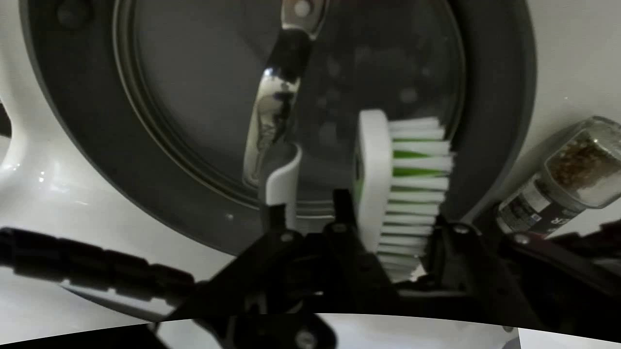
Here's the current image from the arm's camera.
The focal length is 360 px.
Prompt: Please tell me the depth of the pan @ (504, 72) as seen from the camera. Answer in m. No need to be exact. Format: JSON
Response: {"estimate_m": 0.14}

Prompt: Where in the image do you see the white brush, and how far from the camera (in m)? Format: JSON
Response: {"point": [376, 174], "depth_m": 0.13}

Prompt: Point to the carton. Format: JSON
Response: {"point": null}

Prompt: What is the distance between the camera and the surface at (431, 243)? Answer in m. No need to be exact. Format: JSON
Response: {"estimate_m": 0.14}

